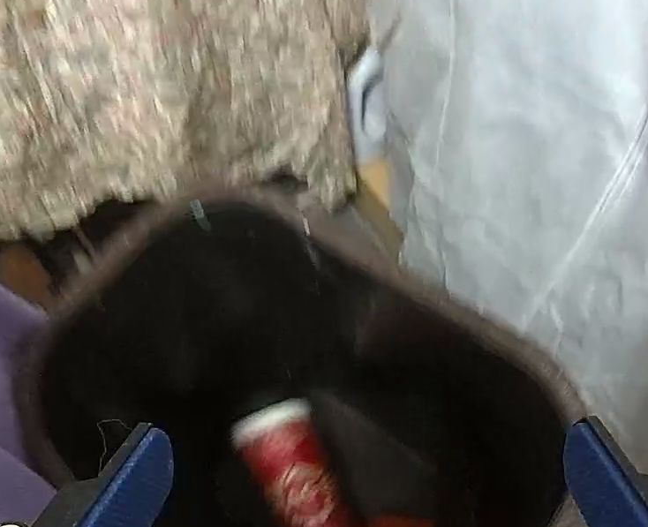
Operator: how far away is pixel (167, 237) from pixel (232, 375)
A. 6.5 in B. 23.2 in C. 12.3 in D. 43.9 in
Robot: A. 6.5 in
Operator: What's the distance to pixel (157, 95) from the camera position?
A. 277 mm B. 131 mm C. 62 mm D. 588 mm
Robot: D. 588 mm
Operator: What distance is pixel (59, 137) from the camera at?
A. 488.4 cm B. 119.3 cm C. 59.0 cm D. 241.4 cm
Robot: C. 59.0 cm
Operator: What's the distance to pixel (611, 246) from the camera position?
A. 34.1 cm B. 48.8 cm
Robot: A. 34.1 cm
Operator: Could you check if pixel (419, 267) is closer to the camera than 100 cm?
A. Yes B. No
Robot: A. Yes
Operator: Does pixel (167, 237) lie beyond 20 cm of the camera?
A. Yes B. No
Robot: A. Yes
